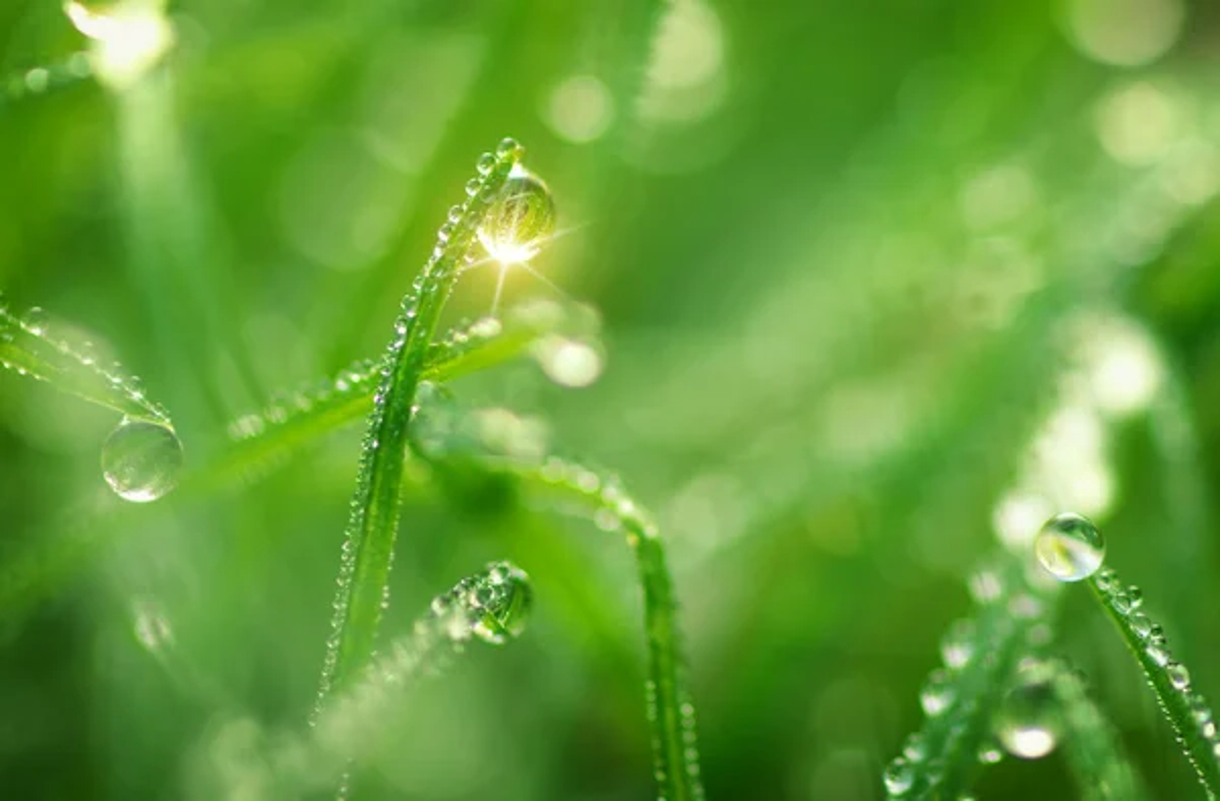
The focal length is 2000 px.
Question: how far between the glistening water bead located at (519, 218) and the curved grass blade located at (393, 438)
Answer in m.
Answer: around 0.009 meters

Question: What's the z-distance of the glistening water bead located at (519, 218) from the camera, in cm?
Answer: around 7.1 centimeters

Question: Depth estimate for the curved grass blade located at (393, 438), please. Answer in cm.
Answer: around 7.0 centimeters

